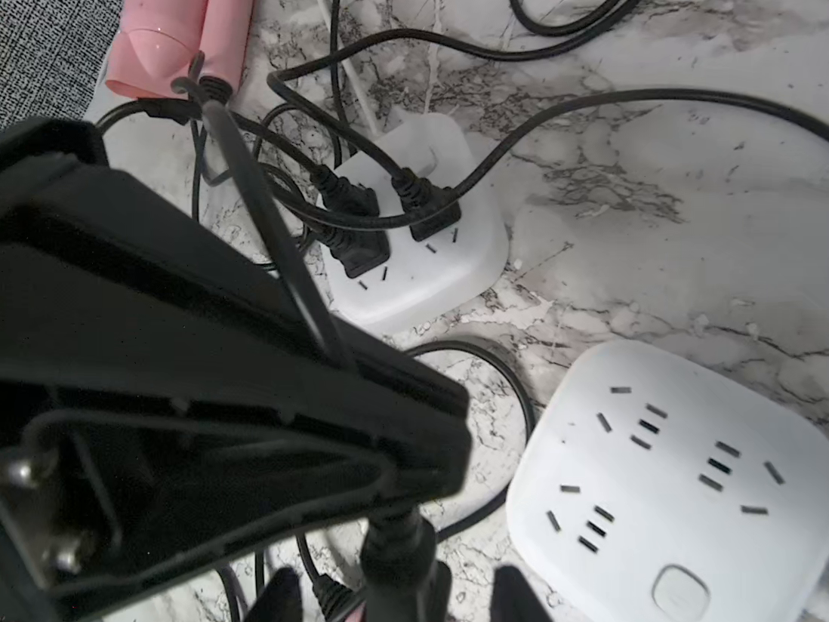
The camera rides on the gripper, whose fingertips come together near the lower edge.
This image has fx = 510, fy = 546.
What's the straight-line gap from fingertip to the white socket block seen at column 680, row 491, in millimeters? 138
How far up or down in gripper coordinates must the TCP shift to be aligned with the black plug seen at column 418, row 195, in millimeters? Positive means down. -29
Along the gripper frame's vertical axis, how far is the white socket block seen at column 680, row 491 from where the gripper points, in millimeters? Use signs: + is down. 50
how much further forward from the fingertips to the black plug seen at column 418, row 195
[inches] 6.7
